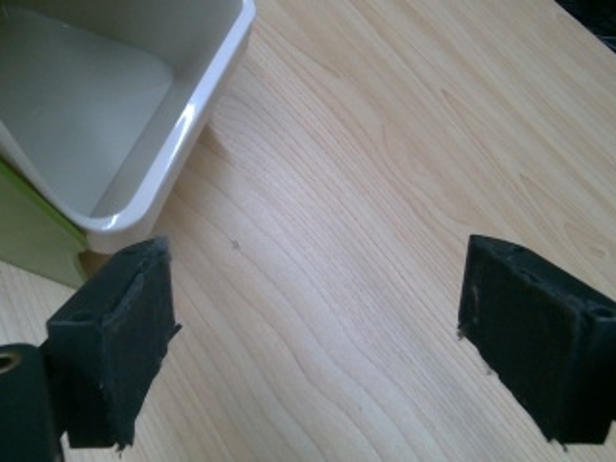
What's the camera depth reading for the white inner tray near (x=79, y=106)?
=> Roughly 20.7 cm from the viewpoint.
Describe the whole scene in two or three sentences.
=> Two black gripper jaws reach in from the lower left and lower right, above a light surface with a wood-grain pattern. A pale grey, empty-looking container sits at the upper left, with part of a green object beside it. The area between the jaws is clear of objects.
The point at (x=532, y=393) or the point at (x=272, y=37), farther from camera?
=> The point at (x=272, y=37).
Could you check if the point at (x=449, y=416) is closer to the camera than 40 cm? Yes or no?
=> Yes
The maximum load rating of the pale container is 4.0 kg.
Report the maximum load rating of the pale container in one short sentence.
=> The pale container's maximum load rating is 4.0 kg.
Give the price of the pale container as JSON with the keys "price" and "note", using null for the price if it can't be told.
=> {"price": null, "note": "The price can't be told from the photo."}
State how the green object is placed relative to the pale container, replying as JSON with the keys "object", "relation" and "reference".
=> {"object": "green object", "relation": "next to", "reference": "pale container"}
